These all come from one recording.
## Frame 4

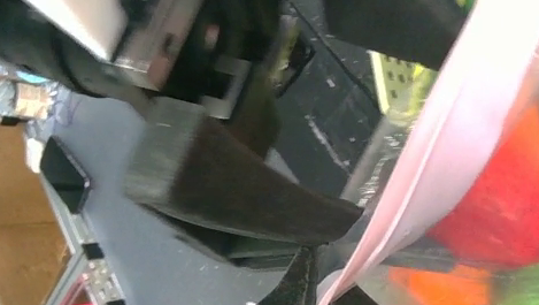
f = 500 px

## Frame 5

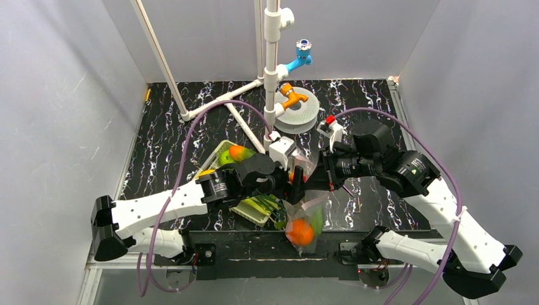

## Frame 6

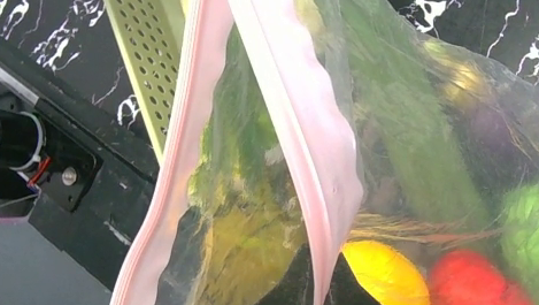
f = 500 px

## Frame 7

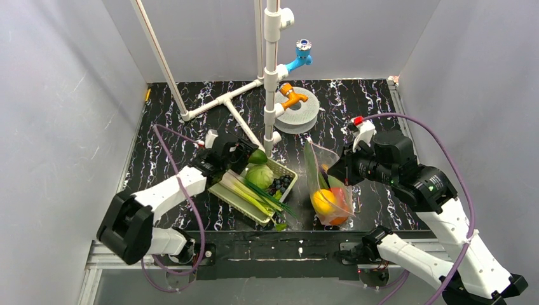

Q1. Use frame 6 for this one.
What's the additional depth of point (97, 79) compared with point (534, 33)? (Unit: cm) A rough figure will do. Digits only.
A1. 20

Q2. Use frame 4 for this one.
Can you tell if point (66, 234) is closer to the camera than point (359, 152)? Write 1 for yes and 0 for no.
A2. 0

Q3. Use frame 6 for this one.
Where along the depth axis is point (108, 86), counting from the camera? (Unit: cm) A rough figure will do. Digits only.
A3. 56

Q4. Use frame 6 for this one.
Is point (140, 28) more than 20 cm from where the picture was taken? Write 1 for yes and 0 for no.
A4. 1

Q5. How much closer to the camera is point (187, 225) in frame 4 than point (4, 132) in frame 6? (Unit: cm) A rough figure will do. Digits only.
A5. 41

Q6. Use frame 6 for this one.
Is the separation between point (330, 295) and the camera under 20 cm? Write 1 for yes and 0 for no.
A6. 1

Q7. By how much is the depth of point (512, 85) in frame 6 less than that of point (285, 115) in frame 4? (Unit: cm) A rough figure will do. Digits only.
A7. 18

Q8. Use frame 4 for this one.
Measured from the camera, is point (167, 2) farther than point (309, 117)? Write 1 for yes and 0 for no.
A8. 0

